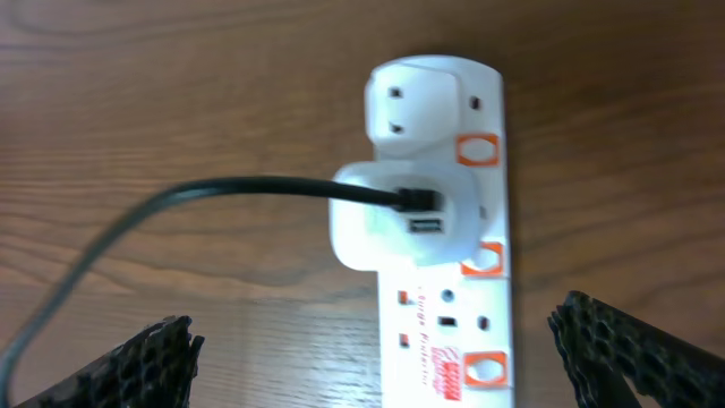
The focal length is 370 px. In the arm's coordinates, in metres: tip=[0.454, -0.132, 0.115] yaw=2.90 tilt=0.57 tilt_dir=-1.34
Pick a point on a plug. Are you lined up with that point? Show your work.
Plug: pixel (381, 236)
Where the gripper would land: (413, 283)
Gap right in the picture ~ -0.010 m
Gap up in the picture ~ 0.024 m
Picture right, in the arm's axes = (cos(yaw), sin(yaw)) = (cos(2.90), sin(2.90)) = (-0.971, 0.239)
Picture up, in the arm's axes = (-sin(yaw), cos(yaw)) = (-0.239, -0.971)
Move = gap right * picture right + gap up * picture up = -0.010 * (-0.971, 0.239) + 0.024 * (-0.239, -0.971) = (0.004, -0.026) m
Target = tip + move = (0.454, -0.132) + (0.004, -0.026) = (0.458, -0.158) m
Distance to move = sqrt(0.004**2 + (-0.026)**2) = 0.026 m
Lined up (within 0.02 m)? 0.026 >= 0.02, so no
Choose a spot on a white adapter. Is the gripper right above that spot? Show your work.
White adapter: pixel (434, 94)
Where the gripper would land: (413, 283)
Gap right in the picture ~ 0.011 m
Gap up in the picture ~ 0.096 m
Picture right, in the arm's axes = (cos(yaw), sin(yaw)) = (cos(2.90), sin(2.90)) = (-0.971, 0.239)
Picture up, in the arm's axes = (-sin(yaw), cos(yaw)) = (-0.239, -0.971)
Move = gap right * picture right + gap up * picture up = 0.011 * (-0.971, 0.239) + 0.096 * (-0.239, -0.971) = (-0.034, -0.091) m
Target = tip + move = (0.454, -0.132) + (-0.034, -0.091) = (0.420, -0.223) m
Distance to move = sqrt((-0.034)**2 + (-0.091)**2) = 0.097 m
Lined up (within 0.02 m)? 0.097 >= 0.02, so no
